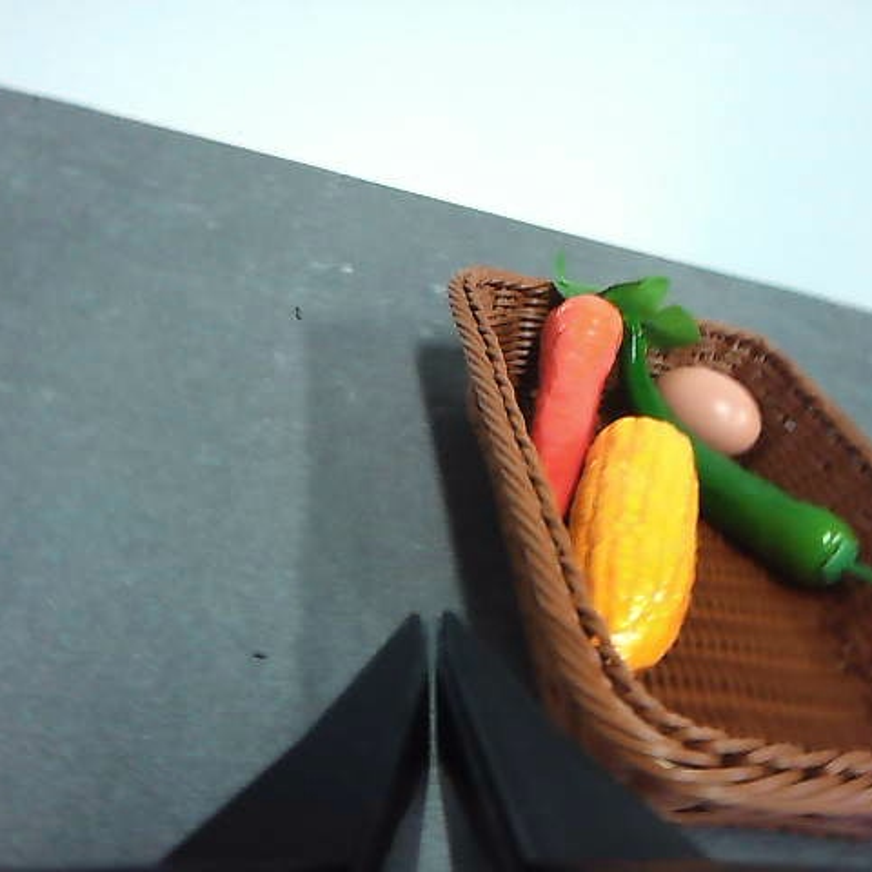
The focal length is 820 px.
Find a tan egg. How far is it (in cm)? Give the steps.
Position in the image: (713, 411)
Edges: (670, 370), (756, 440)
Apparent span = sqrt((756 - 670)^2 + (440 - 370)^2) = 111 px
Real span: about 5.6 cm
Distance = focal length * real span / apparent span = 820 * 5.6 / 111 = 41.4 cm
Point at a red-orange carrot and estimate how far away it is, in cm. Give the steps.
Position in the image: (576, 382)
Edges: (537, 391), (598, 410)
Apparent span = sqrt((598 - 537)^2 + (410 - 391)^2) = 64 px
Real span: about 2.9 cm
Distance = focal length * real span / apparent span = 820 * 2.9 / 64 = 37.2 cm
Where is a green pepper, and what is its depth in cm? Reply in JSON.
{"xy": [756, 509], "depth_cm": 36.2}
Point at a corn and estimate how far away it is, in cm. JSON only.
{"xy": [638, 535], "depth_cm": 28.1}
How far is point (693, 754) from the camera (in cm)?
19.7
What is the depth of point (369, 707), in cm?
9.2
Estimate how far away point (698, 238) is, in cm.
77.5
